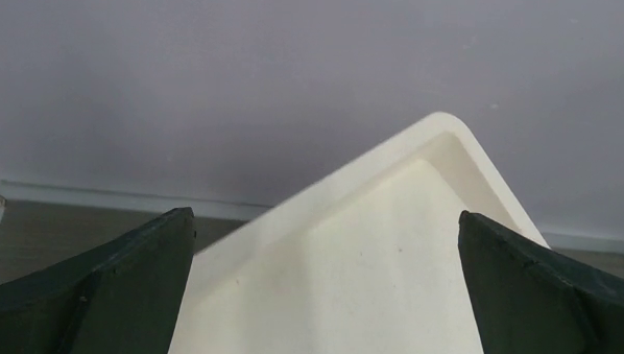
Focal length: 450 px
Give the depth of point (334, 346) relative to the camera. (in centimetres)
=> Point (334, 346) has a depth from the camera of 24.5 cm.
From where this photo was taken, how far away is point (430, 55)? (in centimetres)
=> The depth of point (430, 55) is 33.4 cm.
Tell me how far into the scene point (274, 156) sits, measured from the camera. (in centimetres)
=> From the look of it, point (274, 156) is 44.8 cm from the camera.
